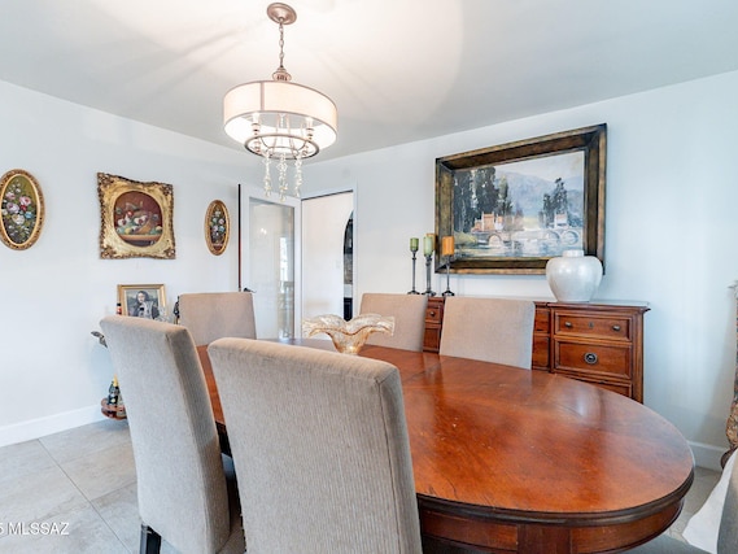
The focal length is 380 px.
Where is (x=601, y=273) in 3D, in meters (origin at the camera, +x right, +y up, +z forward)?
(1.49, 0.02, 2.40)

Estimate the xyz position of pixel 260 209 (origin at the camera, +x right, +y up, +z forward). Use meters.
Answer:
(-1.17, 0.72, 4.05)

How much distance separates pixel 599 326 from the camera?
7.34 feet

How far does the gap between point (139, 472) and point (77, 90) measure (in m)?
2.67

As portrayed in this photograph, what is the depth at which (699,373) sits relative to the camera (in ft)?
7.66

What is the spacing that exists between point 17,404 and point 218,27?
9.17ft

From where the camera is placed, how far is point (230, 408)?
2.65 feet

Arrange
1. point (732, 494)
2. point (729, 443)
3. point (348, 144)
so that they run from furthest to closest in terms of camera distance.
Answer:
point (348, 144)
point (729, 443)
point (732, 494)

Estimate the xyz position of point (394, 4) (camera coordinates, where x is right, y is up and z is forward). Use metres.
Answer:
(0.12, 1.22, 1.69)

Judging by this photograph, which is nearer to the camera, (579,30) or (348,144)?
(579,30)

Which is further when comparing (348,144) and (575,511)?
(348,144)

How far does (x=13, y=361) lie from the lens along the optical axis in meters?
2.59

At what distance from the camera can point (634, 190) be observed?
2.54 meters

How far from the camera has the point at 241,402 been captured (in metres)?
0.77

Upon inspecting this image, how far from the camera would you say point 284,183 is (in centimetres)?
207

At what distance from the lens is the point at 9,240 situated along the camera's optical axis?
2.55m

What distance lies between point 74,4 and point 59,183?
1512 mm

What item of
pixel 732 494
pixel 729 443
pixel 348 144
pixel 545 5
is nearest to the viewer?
pixel 732 494

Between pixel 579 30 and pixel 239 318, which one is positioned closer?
pixel 579 30

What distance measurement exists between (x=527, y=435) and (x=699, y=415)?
2.19m

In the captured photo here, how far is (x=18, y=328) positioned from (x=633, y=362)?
3.96 meters

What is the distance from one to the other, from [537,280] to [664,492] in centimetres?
236

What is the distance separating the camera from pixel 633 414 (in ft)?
3.61
